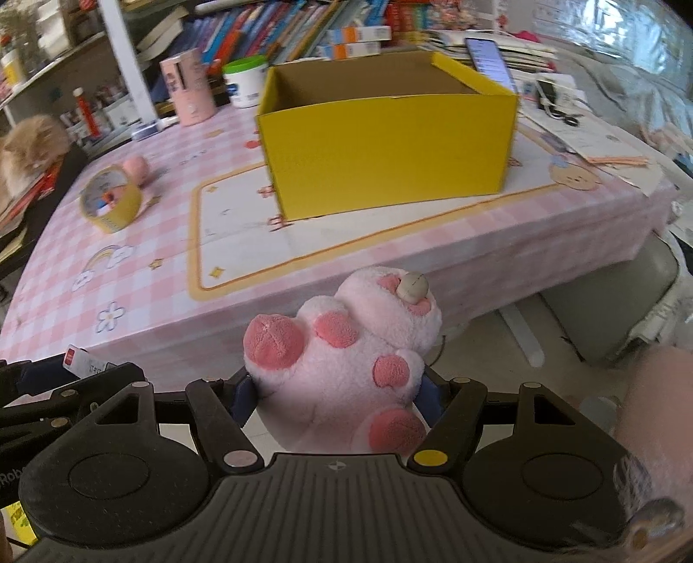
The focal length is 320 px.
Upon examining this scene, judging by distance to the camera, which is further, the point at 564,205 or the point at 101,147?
the point at 101,147

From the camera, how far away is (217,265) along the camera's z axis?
0.985 feet

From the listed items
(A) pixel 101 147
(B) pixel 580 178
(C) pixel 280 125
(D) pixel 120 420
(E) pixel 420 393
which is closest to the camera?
(D) pixel 120 420

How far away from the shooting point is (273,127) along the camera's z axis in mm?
242

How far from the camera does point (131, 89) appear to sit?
527 millimetres

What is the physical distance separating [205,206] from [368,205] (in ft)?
0.647

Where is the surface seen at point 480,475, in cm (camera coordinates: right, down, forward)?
(2.8, 3.6, 4.9)

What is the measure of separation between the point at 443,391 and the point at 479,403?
0.82 inches

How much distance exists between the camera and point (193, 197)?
38.6 cm

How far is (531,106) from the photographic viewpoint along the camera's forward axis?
474 mm

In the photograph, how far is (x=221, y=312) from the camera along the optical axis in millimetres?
270

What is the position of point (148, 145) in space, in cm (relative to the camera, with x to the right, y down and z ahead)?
(-39.5, -30.5, 56.2)

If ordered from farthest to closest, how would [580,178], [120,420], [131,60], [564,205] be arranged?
[131,60] → [580,178] → [564,205] → [120,420]

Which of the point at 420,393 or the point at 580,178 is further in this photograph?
the point at 580,178

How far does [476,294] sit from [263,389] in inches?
12.52

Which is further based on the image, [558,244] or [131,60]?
[131,60]

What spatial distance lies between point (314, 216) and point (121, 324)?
22.6 centimetres

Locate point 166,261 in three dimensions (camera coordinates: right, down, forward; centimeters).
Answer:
(-17.9, -2.8, 31.5)

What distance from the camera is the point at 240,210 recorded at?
350mm

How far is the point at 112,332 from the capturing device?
0.263 metres

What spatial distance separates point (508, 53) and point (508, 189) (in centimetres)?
44.6

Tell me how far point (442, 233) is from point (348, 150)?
116mm

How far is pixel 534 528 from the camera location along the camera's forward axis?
0.111 feet
